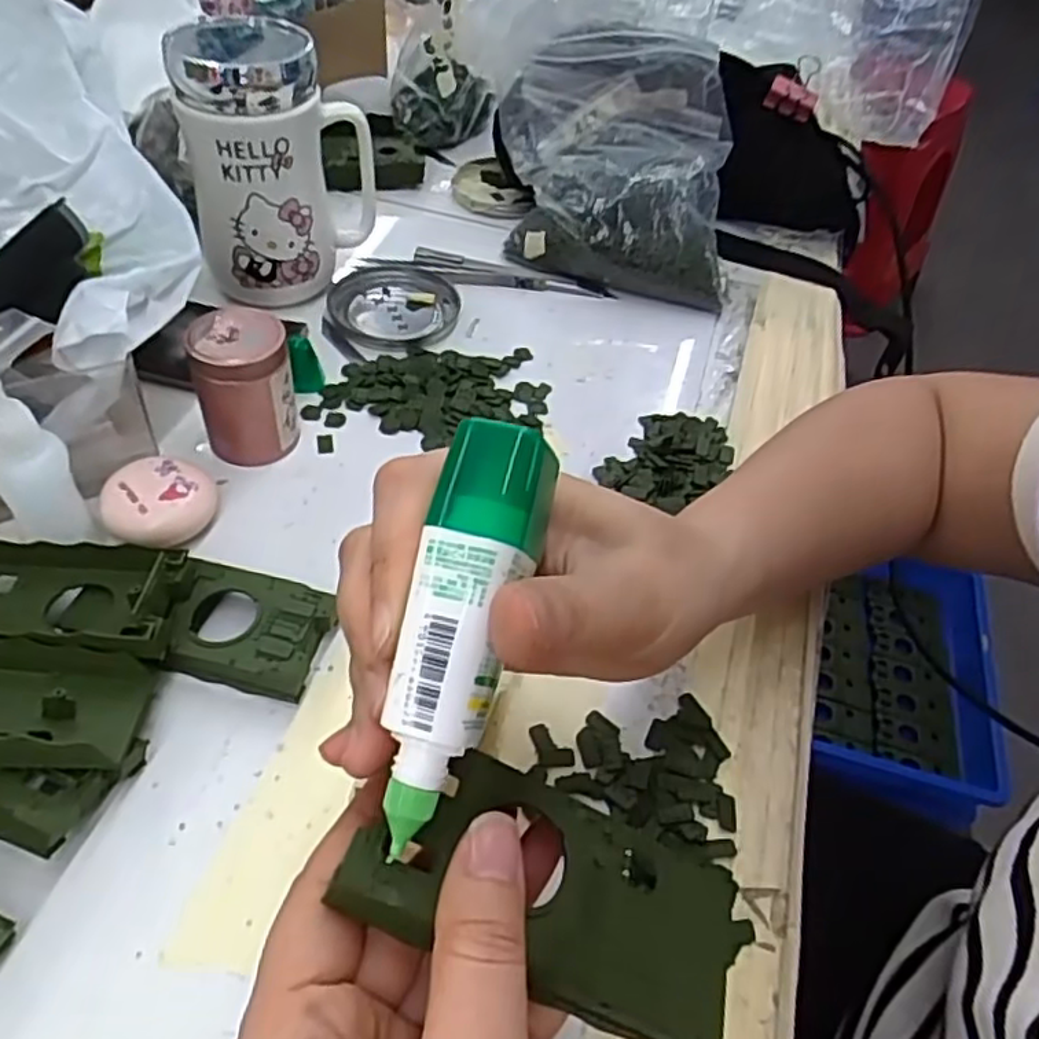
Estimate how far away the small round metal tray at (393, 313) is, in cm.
50.4
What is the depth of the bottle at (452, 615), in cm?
19.0
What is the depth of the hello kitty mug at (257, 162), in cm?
46.7
